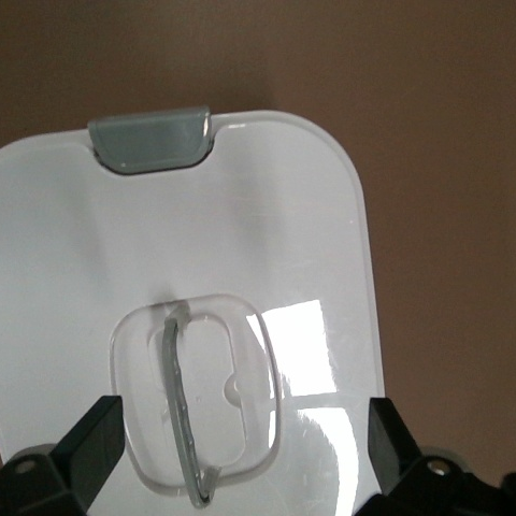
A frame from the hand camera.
Operator: how much do we shift the wrist sideways to center the fingers on the lid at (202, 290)
Robot: left 3.1 centimeters
Operator: Are you pointing at the thin grey handle closely enough that the miss is under 4 centimeters? Reply YES or NO.
Robot: NO
Operator: In this camera frame, is the lid above or below where the gripper is pointing, i.e. should it move up or down?
Robot: up
Operator: The lid: still ahead of the fingertips after they advance 20 centimeters in the direction they face? Reply YES or NO.
Robot: NO
Operator: Tell me the distance from the camera to the thin grey handle.
Robot: about 25.1 centimeters
